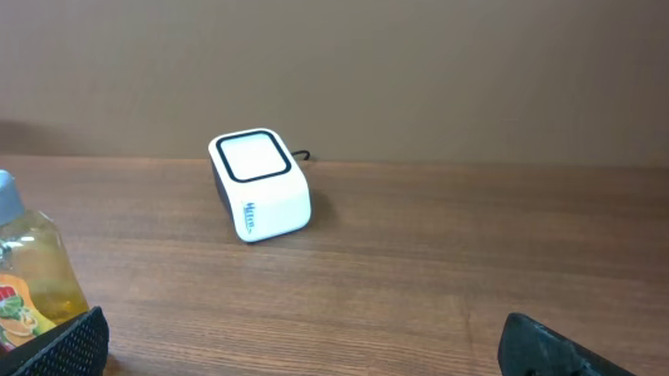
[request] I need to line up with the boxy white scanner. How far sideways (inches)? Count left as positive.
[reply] 1.9
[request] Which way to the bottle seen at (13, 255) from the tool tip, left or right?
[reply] left
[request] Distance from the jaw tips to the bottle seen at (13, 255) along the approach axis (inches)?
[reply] 5.1
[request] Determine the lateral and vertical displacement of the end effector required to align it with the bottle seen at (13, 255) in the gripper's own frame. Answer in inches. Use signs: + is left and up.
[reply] [6.9, -2.7]
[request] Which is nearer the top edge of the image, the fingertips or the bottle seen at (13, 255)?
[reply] the bottle seen at (13, 255)
